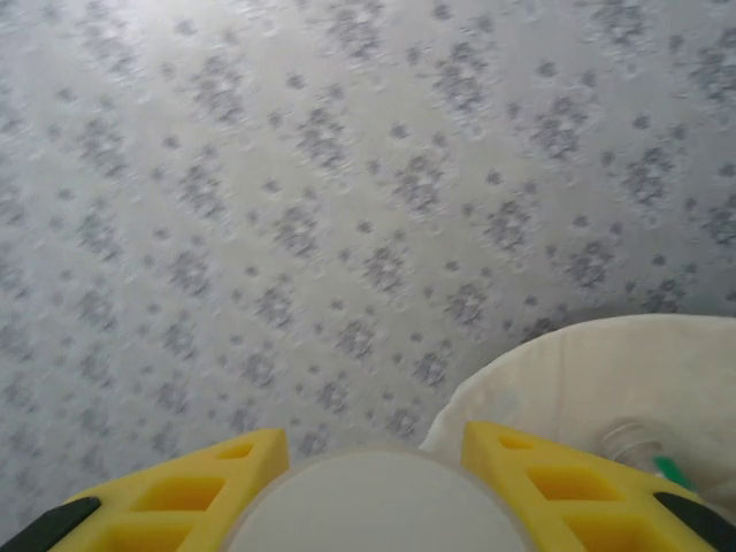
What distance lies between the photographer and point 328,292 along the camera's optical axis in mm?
431

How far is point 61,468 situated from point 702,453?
0.72 metres

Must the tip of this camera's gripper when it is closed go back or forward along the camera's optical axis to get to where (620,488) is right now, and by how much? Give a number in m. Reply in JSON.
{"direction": "back", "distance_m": 0.028}

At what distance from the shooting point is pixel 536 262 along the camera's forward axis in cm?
40.5

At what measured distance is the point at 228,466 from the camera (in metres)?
0.07

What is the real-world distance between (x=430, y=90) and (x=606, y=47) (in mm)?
127

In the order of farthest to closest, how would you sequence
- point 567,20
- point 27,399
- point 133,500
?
point 27,399, point 567,20, point 133,500

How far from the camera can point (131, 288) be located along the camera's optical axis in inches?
17.25

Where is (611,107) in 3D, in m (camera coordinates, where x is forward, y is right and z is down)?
(0.337, 0.183, -0.128)

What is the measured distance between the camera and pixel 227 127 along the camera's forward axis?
14.09 inches

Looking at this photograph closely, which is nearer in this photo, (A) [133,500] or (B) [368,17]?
(A) [133,500]

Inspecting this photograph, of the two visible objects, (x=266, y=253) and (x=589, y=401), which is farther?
(x=266, y=253)

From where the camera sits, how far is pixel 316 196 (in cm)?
38.3

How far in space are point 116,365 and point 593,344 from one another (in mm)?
476

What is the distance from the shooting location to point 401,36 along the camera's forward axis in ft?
1.05

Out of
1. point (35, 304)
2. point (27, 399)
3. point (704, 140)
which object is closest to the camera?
point (704, 140)

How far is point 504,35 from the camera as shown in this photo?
1.041 ft

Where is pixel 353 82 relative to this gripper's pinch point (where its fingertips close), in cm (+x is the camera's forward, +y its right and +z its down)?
(24.4, -1.3, -18.2)

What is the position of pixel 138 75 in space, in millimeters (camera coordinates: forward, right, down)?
(342, -178, -155)

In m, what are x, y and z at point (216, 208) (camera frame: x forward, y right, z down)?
(0.393, -0.134, -0.059)

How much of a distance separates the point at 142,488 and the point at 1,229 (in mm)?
470

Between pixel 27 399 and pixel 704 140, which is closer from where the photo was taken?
pixel 704 140

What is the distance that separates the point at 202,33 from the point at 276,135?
0.09m

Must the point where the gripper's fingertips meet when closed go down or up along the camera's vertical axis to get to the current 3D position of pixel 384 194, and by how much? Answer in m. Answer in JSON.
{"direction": "up", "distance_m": 0.104}

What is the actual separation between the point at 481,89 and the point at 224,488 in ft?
1.10

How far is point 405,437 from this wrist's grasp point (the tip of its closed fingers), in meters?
0.46

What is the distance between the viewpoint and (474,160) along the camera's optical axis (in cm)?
36.2
